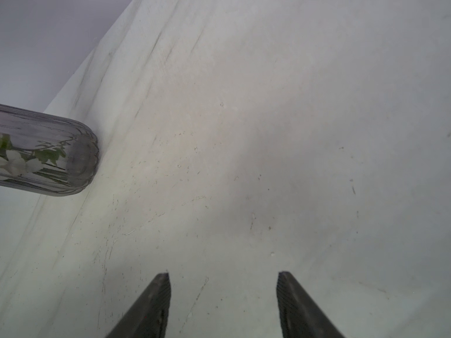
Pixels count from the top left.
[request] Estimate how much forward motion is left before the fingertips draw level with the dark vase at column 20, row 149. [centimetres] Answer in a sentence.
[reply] For the fingertips to be even with the dark vase at column 20, row 149, the arm must advance 13.5 centimetres.
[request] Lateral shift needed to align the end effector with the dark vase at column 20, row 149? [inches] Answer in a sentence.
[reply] The horizontal offset in the image from the tool tip to the dark vase at column 20, row 149 is 8.6 inches to the left.
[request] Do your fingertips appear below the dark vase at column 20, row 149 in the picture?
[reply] Yes.
